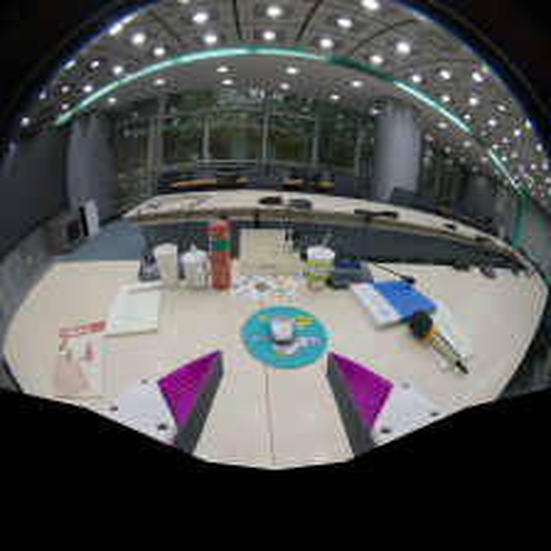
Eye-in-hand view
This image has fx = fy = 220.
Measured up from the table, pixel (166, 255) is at 0.132 metres.
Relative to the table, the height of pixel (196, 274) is 0.064 metres.
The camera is 0.412 metres above the table.
